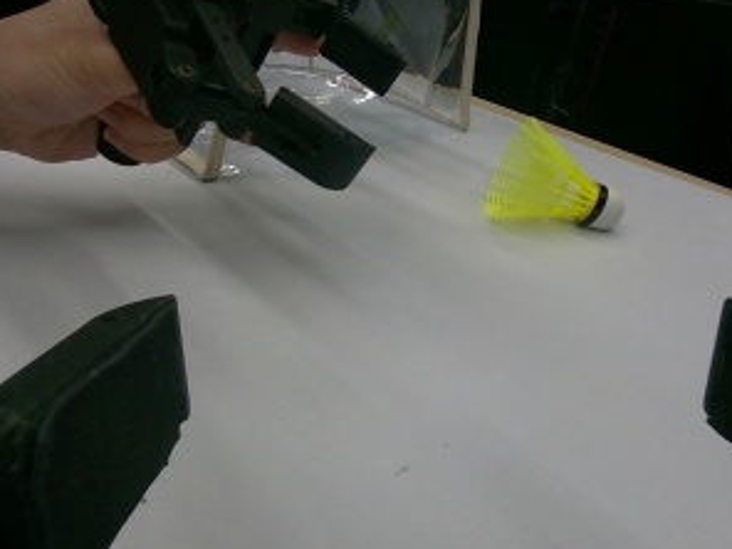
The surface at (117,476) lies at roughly 0.069 m from the camera.
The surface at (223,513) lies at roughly 0.156 m from the camera.
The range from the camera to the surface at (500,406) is 0.199 m.
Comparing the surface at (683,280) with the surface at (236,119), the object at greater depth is the surface at (683,280).
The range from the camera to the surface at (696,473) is 0.178 m.
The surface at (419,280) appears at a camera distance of 0.266 m.
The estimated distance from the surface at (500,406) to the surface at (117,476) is 0.156 m.
